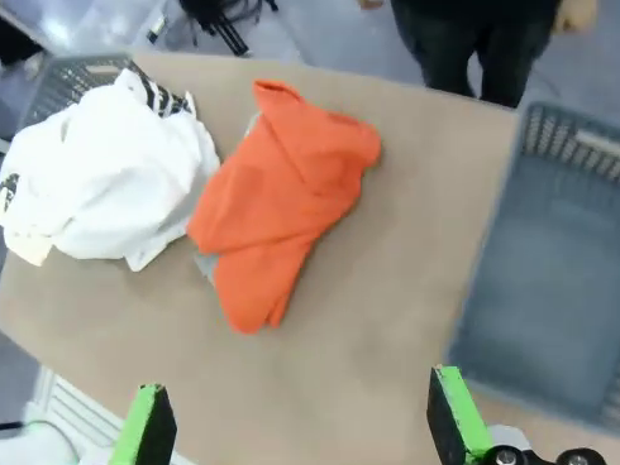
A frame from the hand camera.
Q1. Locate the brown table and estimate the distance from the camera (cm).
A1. column 396, row 372, 53.2 centimetres

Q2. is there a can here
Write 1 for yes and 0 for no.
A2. 0

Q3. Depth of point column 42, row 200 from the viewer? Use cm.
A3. 57.6 centimetres, roughly.

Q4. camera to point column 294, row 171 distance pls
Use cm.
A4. The depth is 55.0 centimetres.

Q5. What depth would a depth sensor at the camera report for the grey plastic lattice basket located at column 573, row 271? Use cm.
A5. 49.5 centimetres, roughly.

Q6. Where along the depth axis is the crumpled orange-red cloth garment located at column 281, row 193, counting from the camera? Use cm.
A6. Roughly 54.4 centimetres.

